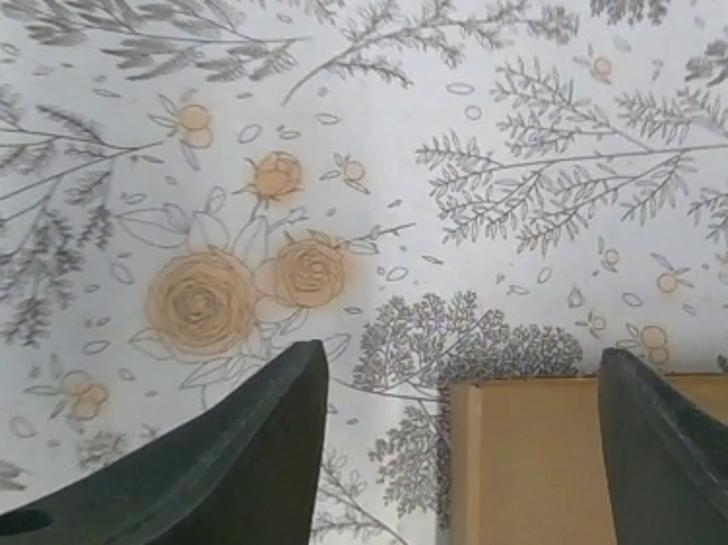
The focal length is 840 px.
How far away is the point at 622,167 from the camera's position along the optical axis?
342 mm

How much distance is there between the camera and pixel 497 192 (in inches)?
13.26

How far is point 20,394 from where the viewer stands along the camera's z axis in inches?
12.30

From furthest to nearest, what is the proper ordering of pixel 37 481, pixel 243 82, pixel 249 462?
pixel 243 82
pixel 37 481
pixel 249 462

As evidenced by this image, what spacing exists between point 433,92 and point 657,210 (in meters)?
0.106

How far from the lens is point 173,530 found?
0.253 feet

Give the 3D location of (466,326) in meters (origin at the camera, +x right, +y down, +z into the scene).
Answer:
(0.041, 0.021, 0.328)

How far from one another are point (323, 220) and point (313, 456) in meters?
0.197

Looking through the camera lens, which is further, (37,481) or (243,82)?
(243,82)

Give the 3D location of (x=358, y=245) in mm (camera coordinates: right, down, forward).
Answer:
(-1, -11, 329)

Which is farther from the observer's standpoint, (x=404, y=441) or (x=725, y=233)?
(x=725, y=233)

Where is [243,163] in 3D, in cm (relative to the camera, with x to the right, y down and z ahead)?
(-4.5, -4.2, 33.0)

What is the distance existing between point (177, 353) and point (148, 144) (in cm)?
8.0

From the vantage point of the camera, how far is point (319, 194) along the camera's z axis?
33.1cm

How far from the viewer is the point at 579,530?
0.319m

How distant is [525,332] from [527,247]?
0.114 ft

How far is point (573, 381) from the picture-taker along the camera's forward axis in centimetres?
32.3

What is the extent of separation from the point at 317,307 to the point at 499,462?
9.2 cm

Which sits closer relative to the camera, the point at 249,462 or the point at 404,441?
the point at 249,462

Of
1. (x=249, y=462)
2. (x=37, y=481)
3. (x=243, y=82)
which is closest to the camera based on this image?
(x=249, y=462)

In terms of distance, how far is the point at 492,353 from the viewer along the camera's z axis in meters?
0.327

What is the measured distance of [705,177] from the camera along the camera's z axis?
13.57 inches

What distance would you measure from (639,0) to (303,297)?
0.643ft
